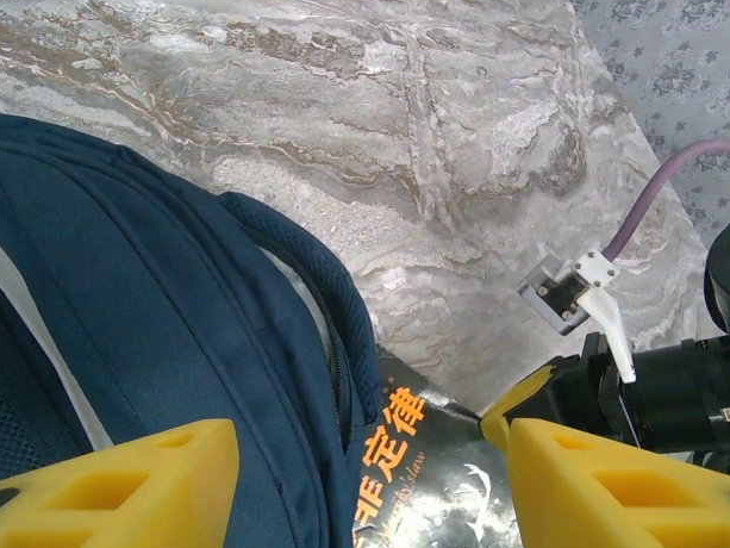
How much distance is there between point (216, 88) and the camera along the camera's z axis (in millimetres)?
330

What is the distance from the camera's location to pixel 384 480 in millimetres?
300

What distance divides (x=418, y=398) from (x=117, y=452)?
0.880 feet

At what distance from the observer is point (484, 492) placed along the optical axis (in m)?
0.335

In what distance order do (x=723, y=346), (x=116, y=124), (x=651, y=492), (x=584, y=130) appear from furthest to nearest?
(x=584, y=130)
(x=116, y=124)
(x=723, y=346)
(x=651, y=492)

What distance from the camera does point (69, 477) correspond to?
68 millimetres

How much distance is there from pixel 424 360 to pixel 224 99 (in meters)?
0.240

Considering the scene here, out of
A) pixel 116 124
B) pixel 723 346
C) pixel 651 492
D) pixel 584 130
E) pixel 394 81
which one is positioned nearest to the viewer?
pixel 651 492

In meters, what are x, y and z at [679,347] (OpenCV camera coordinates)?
(0.160, 0.037, 0.239)

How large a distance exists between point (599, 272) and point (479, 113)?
28.1 cm

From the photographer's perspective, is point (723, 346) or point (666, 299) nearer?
point (723, 346)

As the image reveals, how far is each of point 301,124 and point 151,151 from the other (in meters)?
0.114

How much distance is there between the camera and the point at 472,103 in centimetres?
46.1

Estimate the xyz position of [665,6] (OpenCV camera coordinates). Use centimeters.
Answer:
(37.8, -33.7, 58.6)

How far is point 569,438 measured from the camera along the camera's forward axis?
0.082 metres

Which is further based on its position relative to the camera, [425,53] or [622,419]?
[425,53]

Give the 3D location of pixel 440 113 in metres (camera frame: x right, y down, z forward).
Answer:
(0.070, -0.150, 0.435)

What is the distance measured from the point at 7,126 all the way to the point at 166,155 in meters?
0.096

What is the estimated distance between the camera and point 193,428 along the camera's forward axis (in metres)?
0.085

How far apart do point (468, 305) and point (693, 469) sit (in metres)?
0.318

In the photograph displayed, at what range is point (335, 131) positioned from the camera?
371 mm

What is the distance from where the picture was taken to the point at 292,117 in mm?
355

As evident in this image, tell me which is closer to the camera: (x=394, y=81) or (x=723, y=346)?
(x=723, y=346)
